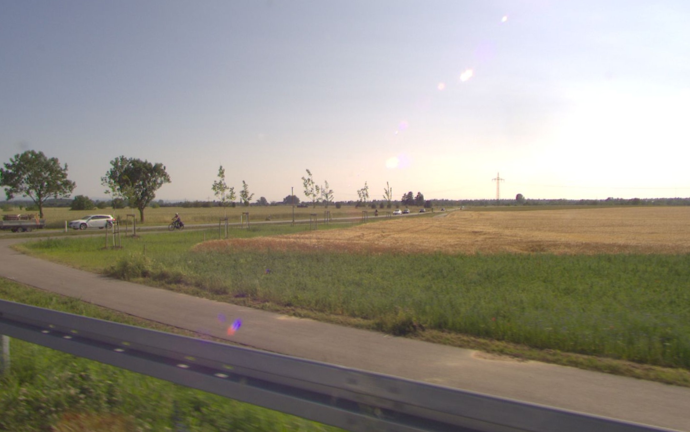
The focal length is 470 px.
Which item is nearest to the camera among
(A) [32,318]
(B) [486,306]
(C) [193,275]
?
(A) [32,318]

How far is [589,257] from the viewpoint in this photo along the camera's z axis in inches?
1146

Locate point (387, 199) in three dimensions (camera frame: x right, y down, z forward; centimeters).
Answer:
(687, -261, 7812)

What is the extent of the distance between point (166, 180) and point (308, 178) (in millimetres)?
31074

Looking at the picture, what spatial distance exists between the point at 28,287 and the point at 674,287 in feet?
78.8

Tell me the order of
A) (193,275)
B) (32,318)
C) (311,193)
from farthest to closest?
(311,193) > (193,275) > (32,318)

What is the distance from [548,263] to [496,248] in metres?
5.61

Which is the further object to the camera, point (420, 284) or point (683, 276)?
point (683, 276)

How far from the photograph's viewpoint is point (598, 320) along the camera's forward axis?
13.3 metres

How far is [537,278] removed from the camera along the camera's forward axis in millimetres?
20382

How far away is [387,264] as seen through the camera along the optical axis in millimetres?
21729

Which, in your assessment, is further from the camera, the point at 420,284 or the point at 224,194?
the point at 224,194

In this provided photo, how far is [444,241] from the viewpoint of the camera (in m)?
37.5

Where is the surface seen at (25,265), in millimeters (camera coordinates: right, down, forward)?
(-14366, 2151, 20088)

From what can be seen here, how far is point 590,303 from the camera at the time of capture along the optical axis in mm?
15530

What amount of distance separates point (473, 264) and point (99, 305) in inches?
701

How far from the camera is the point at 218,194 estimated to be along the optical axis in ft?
118

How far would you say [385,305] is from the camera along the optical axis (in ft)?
46.6

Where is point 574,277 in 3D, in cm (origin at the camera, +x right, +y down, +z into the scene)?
(973, 253, 2073)

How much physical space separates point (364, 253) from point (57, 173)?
47516mm

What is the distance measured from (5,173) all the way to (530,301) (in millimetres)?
61316

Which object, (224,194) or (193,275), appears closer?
(193,275)

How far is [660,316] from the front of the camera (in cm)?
1400
